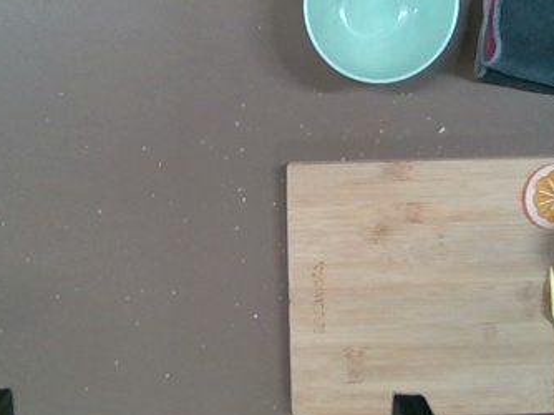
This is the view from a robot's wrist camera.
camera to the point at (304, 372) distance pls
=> 59.8 cm
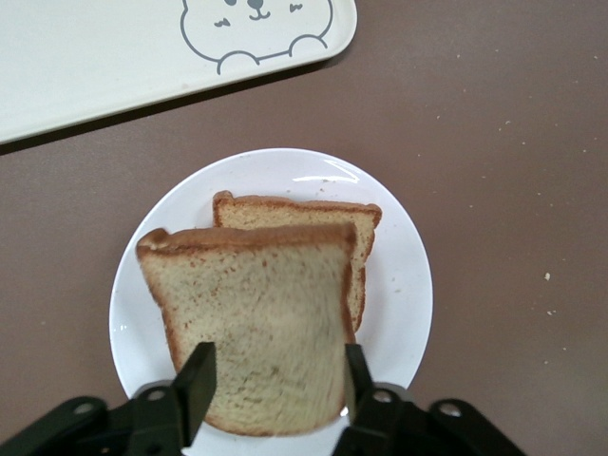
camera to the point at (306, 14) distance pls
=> 27.7 cm
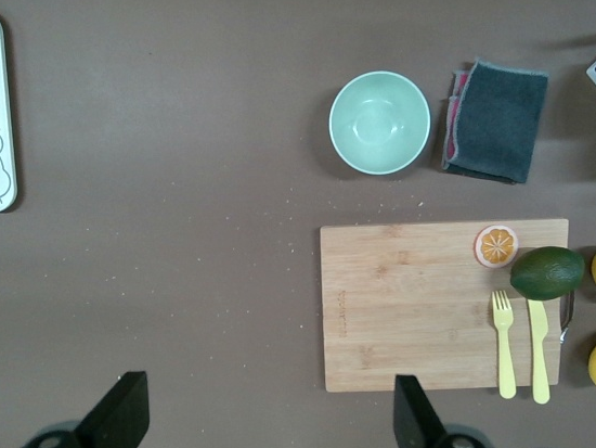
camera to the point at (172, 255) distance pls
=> 58.7 cm
